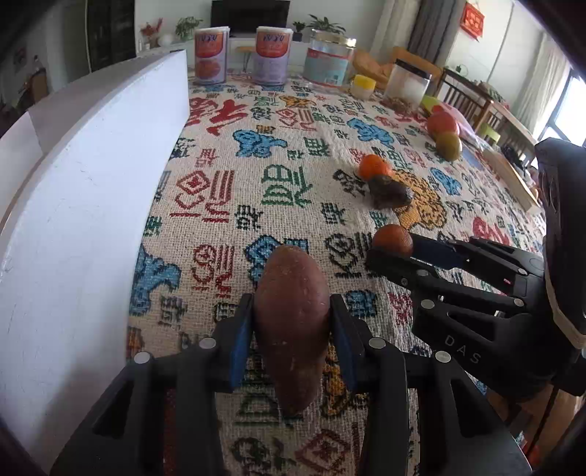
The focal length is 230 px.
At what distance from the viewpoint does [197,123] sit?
239 mm

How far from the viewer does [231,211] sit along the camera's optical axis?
0.170 metres

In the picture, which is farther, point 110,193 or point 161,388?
point 110,193

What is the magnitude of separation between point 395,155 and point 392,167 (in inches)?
1.37

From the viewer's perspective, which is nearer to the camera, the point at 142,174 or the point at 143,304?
the point at 143,304

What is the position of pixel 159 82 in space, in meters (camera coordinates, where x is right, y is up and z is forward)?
(-0.115, 0.141, 0.136)

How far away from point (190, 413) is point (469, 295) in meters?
0.123

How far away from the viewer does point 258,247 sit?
15.5cm

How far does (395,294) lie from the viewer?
14.8cm

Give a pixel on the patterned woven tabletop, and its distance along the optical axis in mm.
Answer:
[256, 172], 198 mm

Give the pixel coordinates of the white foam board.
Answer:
[92,205]

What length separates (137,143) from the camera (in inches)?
5.00

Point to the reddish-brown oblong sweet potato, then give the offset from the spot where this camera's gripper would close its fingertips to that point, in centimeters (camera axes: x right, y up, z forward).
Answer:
[291, 326], offset (0.1, -0.1, -3.7)

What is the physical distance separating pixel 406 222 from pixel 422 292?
0.352 feet

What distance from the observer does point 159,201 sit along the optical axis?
16.4 centimetres

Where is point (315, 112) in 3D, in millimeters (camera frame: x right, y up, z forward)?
(37, 191, 292)

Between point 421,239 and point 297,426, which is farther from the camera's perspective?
point 421,239

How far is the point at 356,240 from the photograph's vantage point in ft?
0.555

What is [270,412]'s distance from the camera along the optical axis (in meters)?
0.098

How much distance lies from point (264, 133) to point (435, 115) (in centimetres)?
32.3
